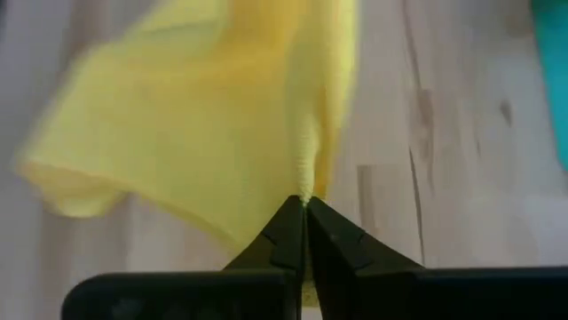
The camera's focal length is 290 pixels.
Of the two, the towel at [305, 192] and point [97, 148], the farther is point [97, 148].
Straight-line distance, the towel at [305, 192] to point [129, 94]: 0.195m.
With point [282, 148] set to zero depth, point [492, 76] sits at 0.053m.
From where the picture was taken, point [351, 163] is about 0.231m away.
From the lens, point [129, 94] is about 0.232m away.
